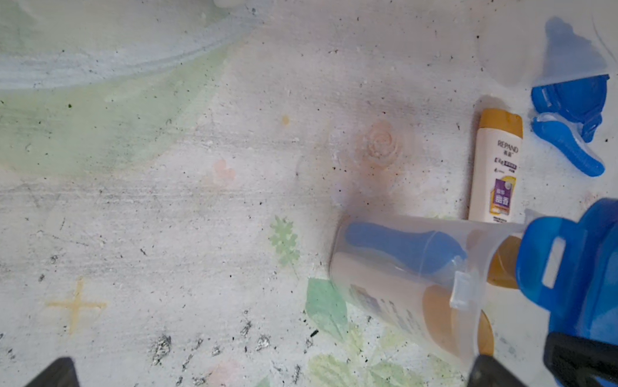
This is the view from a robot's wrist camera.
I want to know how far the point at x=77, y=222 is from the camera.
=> 9.1 inches
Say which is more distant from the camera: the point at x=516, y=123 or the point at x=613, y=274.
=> The point at x=516, y=123
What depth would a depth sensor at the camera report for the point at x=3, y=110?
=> 8.4 inches
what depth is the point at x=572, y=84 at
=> 16.8 inches
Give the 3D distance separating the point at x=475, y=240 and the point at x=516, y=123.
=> 8.4 inches
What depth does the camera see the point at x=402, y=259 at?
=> 9.4 inches
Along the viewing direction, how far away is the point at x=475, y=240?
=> 8.0 inches
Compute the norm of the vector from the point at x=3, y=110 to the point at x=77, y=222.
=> 2.9 inches
